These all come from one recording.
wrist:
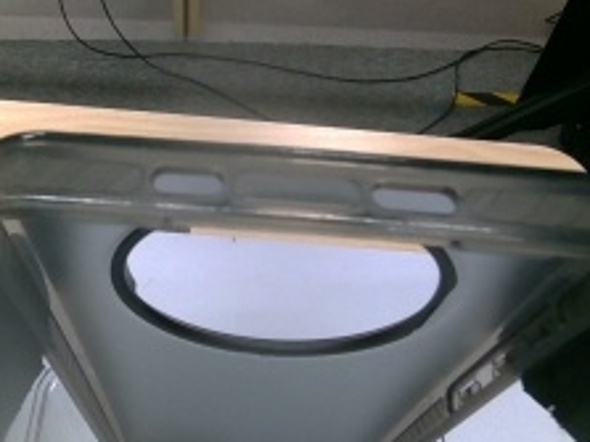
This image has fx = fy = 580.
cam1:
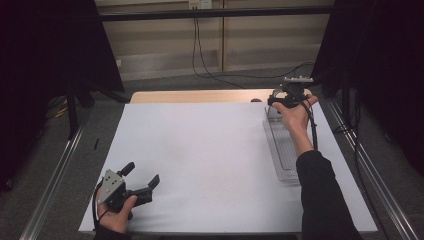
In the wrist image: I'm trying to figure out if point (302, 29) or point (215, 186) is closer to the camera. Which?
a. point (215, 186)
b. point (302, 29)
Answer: a
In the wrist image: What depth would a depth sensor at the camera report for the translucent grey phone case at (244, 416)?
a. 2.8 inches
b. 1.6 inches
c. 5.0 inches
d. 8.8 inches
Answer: c
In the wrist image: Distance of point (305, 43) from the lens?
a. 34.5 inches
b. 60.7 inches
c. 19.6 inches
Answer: b
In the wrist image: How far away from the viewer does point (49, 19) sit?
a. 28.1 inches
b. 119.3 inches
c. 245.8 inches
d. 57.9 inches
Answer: d
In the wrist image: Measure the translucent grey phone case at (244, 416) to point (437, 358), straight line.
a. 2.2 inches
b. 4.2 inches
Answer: a
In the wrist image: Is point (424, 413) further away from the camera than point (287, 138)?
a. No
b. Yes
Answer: a
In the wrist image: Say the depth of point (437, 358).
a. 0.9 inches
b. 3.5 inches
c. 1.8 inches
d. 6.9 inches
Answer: b
